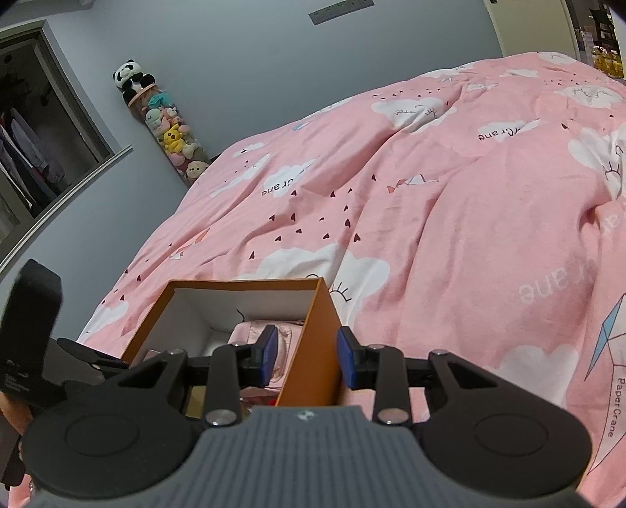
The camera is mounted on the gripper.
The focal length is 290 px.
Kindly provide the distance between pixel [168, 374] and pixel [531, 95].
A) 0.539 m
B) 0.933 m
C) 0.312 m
B
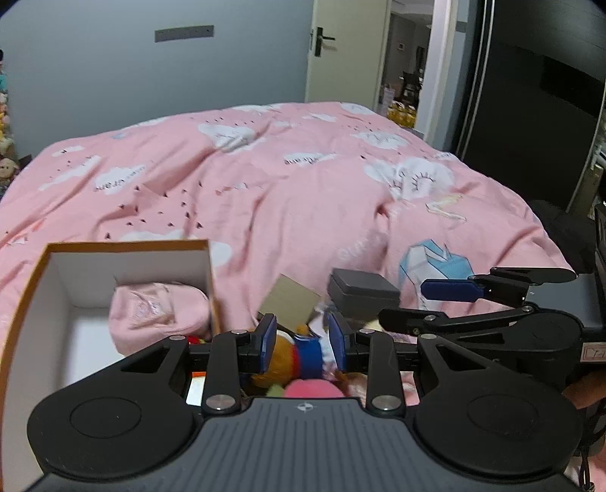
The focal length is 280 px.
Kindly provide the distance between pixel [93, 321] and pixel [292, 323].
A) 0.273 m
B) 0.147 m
A
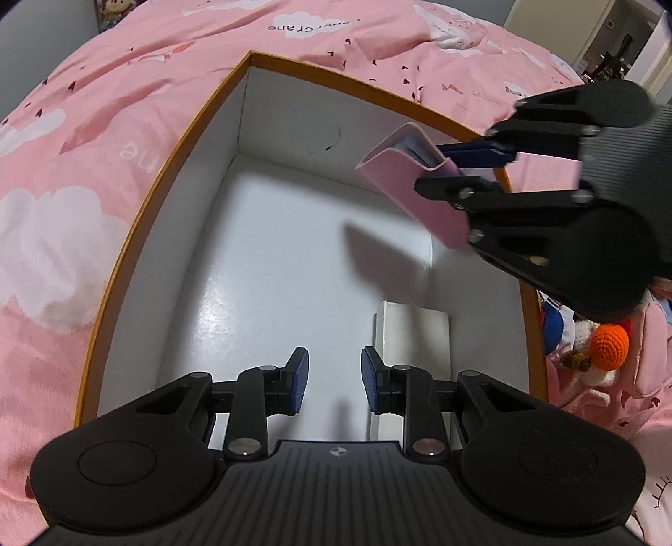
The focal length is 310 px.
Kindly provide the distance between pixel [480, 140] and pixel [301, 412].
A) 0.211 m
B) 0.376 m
A
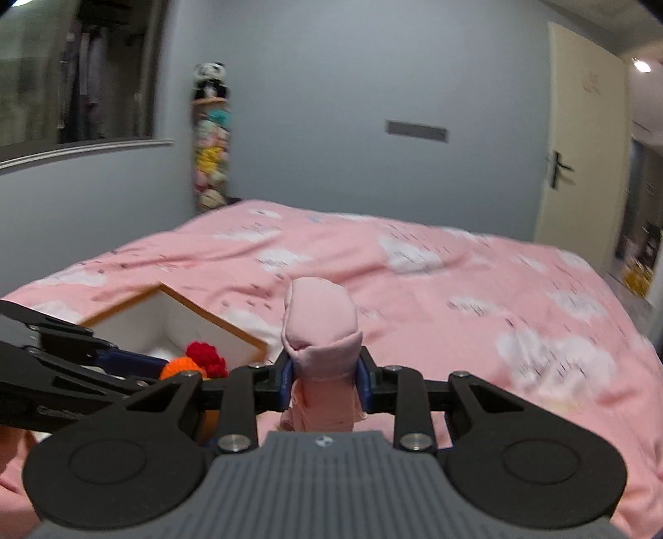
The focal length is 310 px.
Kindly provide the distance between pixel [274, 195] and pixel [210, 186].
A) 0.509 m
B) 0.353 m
A
